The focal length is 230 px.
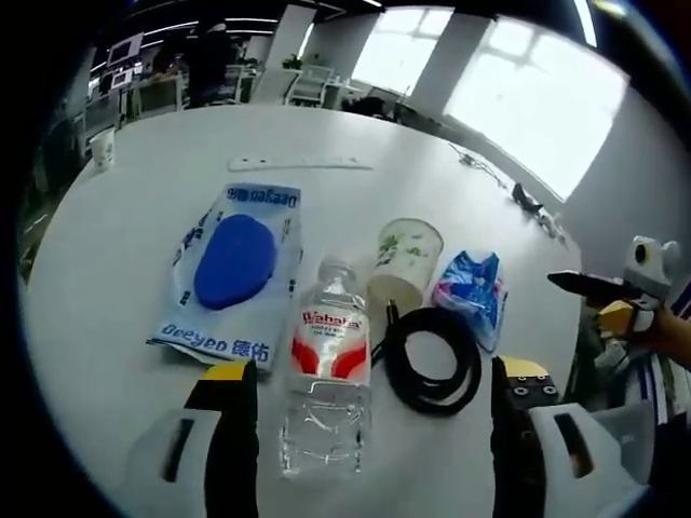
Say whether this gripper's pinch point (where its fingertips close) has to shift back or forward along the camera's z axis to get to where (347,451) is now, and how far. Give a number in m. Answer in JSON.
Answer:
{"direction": "back", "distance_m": 0.036}

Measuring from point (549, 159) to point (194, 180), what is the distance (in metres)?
2.506

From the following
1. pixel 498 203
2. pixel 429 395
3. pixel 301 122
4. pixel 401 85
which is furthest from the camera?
pixel 401 85

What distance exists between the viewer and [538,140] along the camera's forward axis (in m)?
1.499

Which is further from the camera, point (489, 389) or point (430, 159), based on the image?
point (430, 159)

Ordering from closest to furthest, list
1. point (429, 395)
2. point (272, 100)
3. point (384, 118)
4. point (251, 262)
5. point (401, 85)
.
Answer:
point (429, 395)
point (251, 262)
point (272, 100)
point (384, 118)
point (401, 85)

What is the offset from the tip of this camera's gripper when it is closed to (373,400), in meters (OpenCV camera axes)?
(0.007, 0.058, 0.036)

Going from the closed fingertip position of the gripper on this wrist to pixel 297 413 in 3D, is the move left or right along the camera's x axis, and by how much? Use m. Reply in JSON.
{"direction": "left", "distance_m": 0.034}

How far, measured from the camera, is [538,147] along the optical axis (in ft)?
4.996

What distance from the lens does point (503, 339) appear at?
0.841 feet

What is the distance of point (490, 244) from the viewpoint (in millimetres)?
429

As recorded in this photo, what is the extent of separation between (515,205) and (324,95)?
300.6cm

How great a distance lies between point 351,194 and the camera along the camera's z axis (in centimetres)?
35.7

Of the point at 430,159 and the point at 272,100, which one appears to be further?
the point at 272,100

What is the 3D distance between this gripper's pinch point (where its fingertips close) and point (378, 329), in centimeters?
8.6

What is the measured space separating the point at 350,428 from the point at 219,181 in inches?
13.63

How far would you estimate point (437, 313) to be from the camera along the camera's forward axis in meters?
0.225

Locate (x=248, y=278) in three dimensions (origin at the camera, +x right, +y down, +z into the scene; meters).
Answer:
(-0.103, 0.012, 0.181)

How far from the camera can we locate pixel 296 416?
3.83 inches

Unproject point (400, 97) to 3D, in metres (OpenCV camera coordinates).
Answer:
(0.404, -2.058, 2.227)

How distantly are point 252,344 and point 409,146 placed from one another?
0.813 m

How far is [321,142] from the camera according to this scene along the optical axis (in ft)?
1.584

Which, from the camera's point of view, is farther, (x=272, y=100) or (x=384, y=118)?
(x=384, y=118)

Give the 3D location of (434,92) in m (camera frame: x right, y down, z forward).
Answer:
(0.867, -2.226, 2.216)

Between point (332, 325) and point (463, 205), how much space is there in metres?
0.495

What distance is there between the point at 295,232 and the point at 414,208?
24.0cm

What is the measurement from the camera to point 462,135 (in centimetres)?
209.0
